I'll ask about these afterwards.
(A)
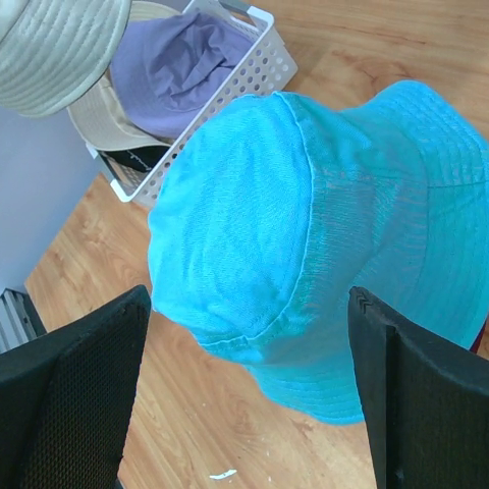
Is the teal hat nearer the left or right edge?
right

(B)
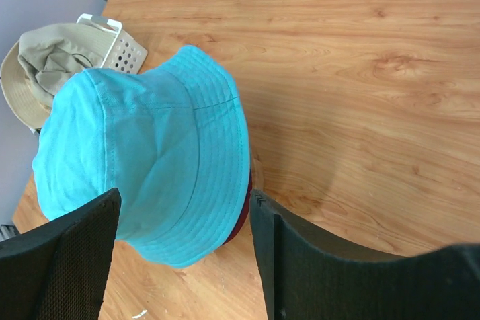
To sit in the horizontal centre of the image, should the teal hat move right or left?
right

